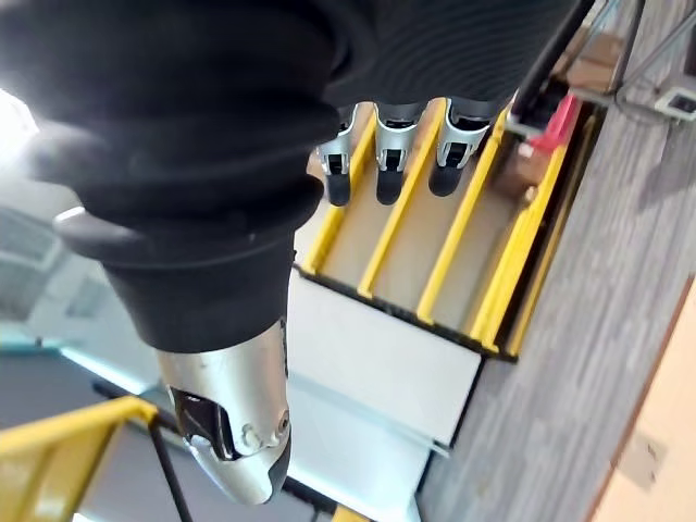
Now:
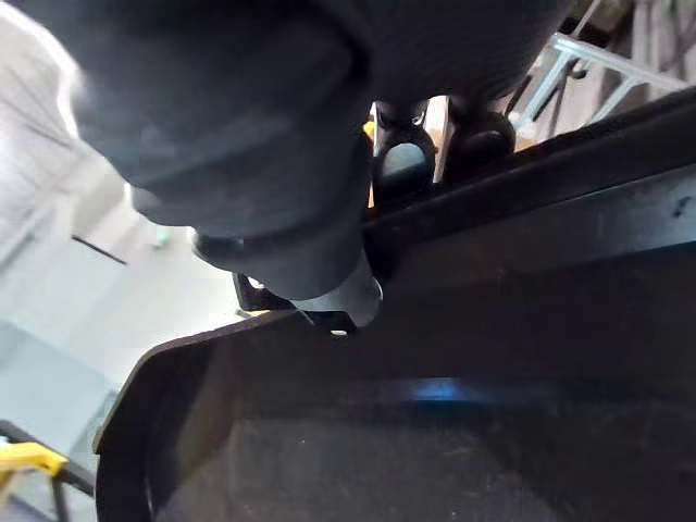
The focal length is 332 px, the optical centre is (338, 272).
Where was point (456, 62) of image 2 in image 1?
on the gripper
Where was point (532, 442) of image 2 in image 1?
out of view
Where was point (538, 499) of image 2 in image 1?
out of view
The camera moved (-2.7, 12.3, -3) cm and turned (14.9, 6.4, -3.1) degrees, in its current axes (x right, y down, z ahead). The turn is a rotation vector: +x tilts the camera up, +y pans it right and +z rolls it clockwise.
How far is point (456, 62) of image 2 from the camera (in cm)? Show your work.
Match in image 1: it moves with the camera, so can't triangulate
Depth by eye ≈ 6.5 cm
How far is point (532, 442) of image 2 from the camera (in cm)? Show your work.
Match in image 1: out of view, so can't triangulate
Depth by eye ≈ 10.4 cm
